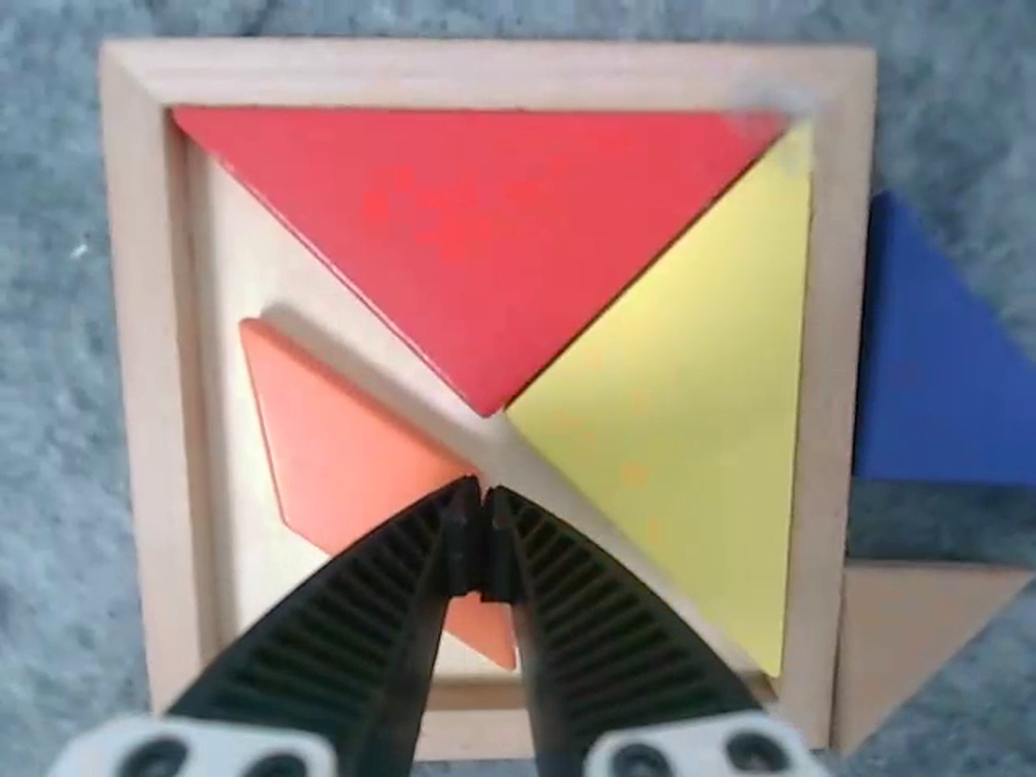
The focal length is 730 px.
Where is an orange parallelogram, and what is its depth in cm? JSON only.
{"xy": [331, 445], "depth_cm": 12.7}
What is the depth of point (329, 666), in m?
0.085
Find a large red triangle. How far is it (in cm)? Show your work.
Pixel: (486, 225)
Edges: (477, 410), (480, 112)
Apparent span = √((480 − 477)² + (410 − 112)²) = 298 px
True span ≈ 4.8 cm
Distance = focal length × true span / apparent span = 730 × 4.8 / 298 = 11.8 cm
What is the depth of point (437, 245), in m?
0.118
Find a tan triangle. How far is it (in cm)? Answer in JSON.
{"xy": [913, 624], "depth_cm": 13.6}
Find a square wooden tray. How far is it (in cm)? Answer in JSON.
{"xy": [136, 405], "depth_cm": 12.2}
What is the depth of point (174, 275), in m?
0.119
